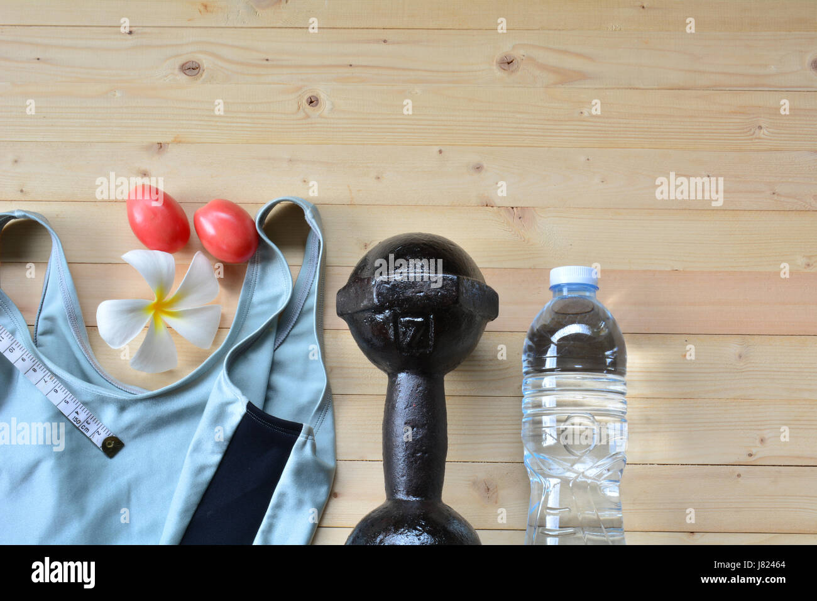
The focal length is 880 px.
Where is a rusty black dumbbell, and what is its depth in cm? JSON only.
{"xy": [416, 356], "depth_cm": 50.1}
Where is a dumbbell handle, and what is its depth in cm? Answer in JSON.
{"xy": [414, 435], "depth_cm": 49.6}
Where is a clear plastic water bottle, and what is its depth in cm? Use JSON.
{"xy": [574, 415], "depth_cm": 55.4}
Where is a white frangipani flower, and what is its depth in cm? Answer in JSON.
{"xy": [163, 310], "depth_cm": 56.2}
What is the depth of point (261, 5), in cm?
61.1
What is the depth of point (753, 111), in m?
0.601
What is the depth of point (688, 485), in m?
0.563
